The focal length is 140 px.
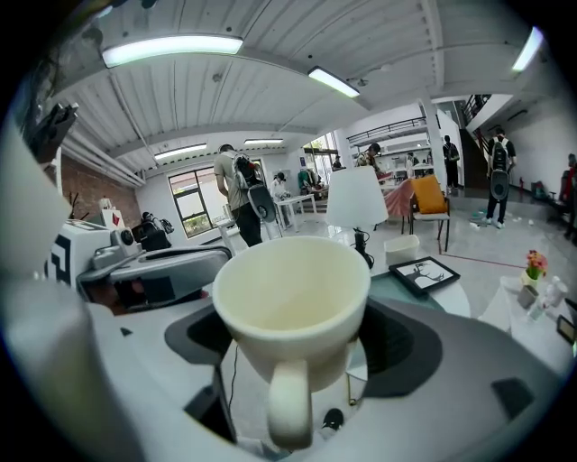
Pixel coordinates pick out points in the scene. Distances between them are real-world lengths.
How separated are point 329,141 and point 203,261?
611.6 cm

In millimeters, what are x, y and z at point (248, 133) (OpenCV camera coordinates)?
(-1061, -2374, 2860)

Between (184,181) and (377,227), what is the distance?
5341mm

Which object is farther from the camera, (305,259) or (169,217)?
(169,217)

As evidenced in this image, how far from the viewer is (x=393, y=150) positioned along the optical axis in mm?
2450

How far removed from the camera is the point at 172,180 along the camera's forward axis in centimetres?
329.9

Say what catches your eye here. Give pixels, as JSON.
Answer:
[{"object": "cup", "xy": [290, 302]}]

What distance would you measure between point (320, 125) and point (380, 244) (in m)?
3.811

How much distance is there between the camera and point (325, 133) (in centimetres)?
373.0

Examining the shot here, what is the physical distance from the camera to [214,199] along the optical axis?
13.548 ft

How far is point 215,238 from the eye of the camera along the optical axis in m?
4.125

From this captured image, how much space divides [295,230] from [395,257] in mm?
2797

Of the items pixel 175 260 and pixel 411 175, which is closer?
pixel 175 260

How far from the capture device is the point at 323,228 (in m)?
2.980

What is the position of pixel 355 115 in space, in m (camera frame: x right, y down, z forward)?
(1.730, -3.064, 2.836)

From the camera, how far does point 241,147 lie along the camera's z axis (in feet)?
12.691

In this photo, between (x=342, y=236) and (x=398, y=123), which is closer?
(x=342, y=236)

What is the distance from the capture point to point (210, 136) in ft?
8.665
